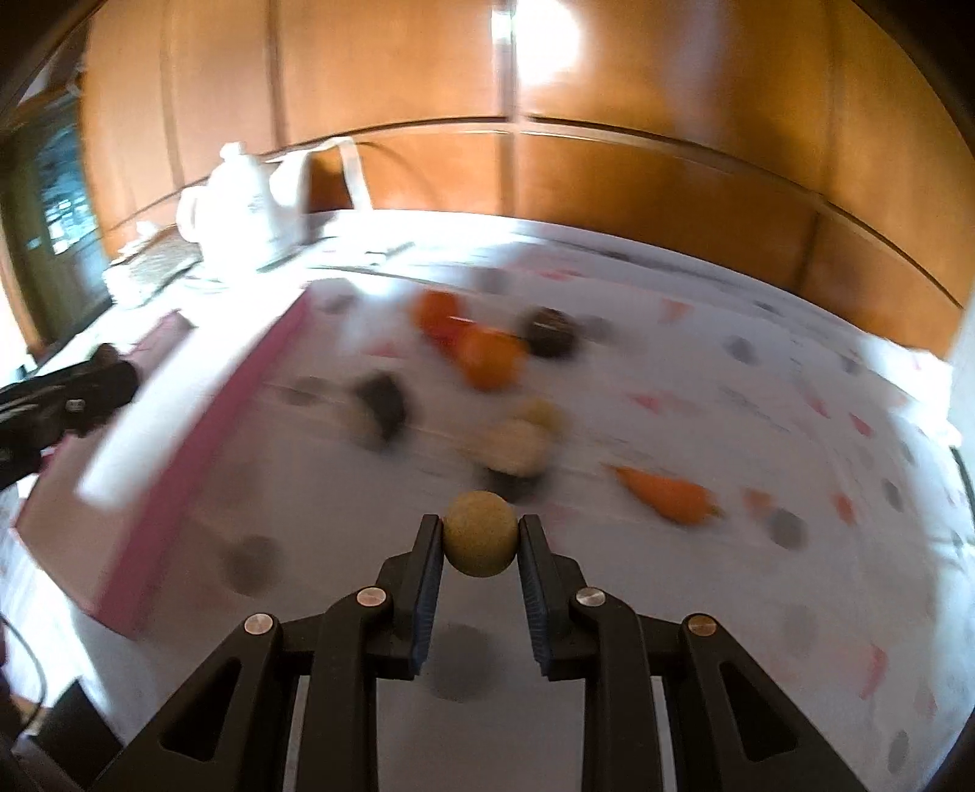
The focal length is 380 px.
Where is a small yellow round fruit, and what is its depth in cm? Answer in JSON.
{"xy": [479, 523], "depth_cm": 10.9}
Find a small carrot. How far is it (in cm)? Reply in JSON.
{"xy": [682, 501], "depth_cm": 15.8}
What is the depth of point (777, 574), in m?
0.135
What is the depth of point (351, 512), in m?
0.167
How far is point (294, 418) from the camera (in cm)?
20.8
